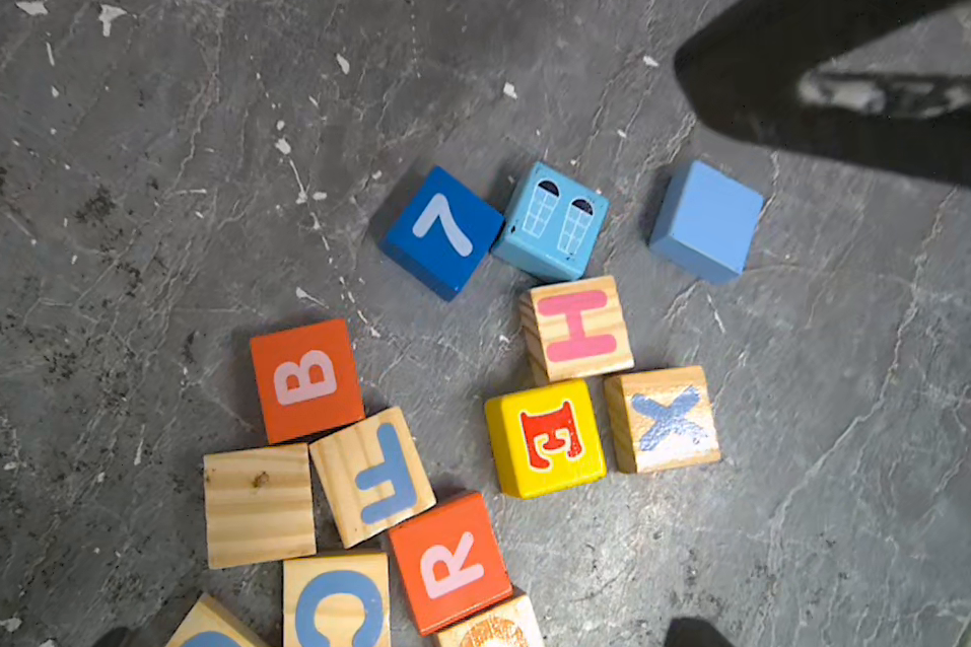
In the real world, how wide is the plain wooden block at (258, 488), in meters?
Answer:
Around 0.029 m
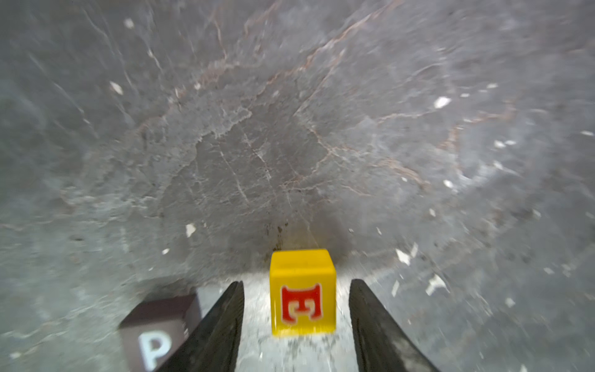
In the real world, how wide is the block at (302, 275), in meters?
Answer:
Around 0.028 m
